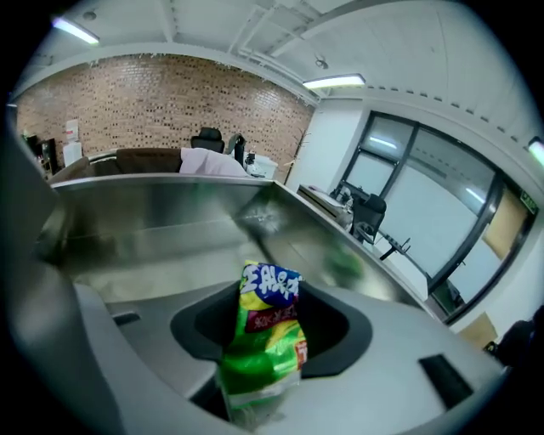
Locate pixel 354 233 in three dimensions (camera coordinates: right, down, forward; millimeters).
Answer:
(883, 168, 1210)

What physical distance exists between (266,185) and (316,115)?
361.4cm

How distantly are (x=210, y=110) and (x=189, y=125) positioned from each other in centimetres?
50.3

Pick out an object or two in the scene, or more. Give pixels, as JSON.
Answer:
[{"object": "green snack packet", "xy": [264, 341]}]

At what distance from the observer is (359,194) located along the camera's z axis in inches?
86.21

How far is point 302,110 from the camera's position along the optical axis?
2637 mm

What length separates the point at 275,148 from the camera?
10.078ft

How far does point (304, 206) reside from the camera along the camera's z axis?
0.187 m

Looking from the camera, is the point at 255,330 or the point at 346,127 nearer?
the point at 255,330

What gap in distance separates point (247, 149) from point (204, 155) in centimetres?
286.7

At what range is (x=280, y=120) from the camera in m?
2.644

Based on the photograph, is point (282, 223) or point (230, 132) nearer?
point (282, 223)

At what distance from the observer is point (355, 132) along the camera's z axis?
1.940 m

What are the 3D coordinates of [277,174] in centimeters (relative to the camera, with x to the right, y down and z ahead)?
(18.0, -123.7, 359.1)

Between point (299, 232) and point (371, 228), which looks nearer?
point (299, 232)

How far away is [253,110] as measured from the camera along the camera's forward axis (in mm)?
2296

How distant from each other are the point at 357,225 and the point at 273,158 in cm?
270.7

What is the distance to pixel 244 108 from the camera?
2.210m
